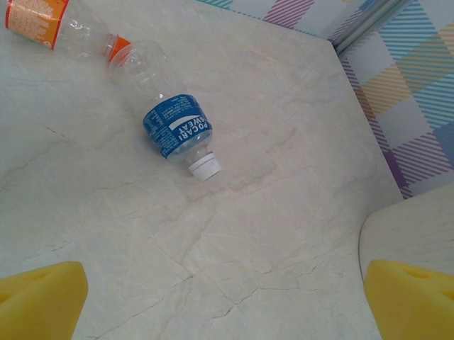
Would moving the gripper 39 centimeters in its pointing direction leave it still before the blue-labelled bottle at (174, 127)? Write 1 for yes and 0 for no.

0

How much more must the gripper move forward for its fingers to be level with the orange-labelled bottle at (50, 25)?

roughly 23.5 centimeters

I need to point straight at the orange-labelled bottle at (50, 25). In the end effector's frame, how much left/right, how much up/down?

left 16.8 centimeters; up 8.2 centimeters

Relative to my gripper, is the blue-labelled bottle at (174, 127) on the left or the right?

left

